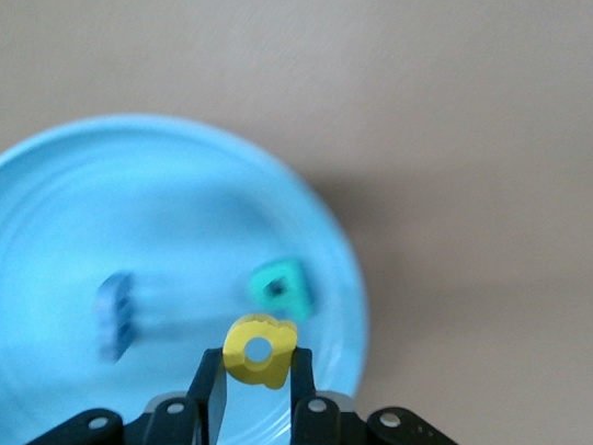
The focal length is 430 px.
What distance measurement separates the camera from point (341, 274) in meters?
0.193

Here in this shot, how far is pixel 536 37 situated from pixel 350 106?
0.093 meters

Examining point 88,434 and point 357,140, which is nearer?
point 88,434

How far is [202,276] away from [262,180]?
0.189 feet

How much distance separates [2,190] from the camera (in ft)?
0.581

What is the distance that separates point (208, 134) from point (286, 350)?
0.297ft

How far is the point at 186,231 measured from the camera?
7.83 inches

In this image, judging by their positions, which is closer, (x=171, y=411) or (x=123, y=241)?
(x=171, y=411)

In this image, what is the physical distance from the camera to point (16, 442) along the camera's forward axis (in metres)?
0.202

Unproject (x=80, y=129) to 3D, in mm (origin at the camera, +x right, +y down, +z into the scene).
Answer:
(-88, -38, 169)

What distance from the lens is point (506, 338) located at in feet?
0.763

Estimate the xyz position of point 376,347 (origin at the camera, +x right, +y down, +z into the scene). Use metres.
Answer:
(0.042, 0.066, 0.227)

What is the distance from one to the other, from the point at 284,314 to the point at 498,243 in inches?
4.51

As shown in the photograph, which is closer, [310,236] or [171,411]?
[171,411]

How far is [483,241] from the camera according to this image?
0.717 feet

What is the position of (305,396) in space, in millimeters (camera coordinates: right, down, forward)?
(3, 51, 126)

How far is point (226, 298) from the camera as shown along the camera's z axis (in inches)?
8.16

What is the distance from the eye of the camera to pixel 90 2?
178 millimetres

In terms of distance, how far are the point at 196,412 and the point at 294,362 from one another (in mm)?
41

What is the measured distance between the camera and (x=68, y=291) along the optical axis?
0.201 metres

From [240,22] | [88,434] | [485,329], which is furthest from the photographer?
[485,329]

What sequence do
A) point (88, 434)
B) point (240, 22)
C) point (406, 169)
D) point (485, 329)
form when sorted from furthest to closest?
point (485, 329)
point (406, 169)
point (240, 22)
point (88, 434)

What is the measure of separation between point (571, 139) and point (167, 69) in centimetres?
19.7
